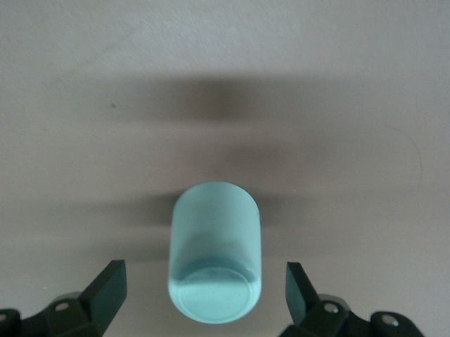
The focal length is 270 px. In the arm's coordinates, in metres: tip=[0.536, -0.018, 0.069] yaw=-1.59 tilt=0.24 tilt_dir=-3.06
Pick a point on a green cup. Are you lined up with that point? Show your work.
Green cup: at (216, 259)
Spot straight below the gripper: (208, 268)
Offset right in the image ≈ 0.005 m
Offset up in the image ≈ 0.011 m
Image right, in the arm's axes = (cos(yaw), sin(yaw)) = (cos(-1.59), sin(-1.59)) = (-0.019, -1.000)
Image up, in the arm's axes = (-sin(yaw), cos(yaw)) = (1.000, -0.019)
Move = offset right × image right + offset up × image up = 0.005 × (-0.019, -1.000) + 0.011 × (1.000, -0.019) = (0.011, -0.005) m
New position = tip + move = (0.536, -0.018) + (0.011, -0.005) = (0.547, -0.023) m
Length of the move = √(0.011² + (-0.005)²) = 0.012 m
Lined up (within 0.02 m)? 0.012 < 0.02, so yes
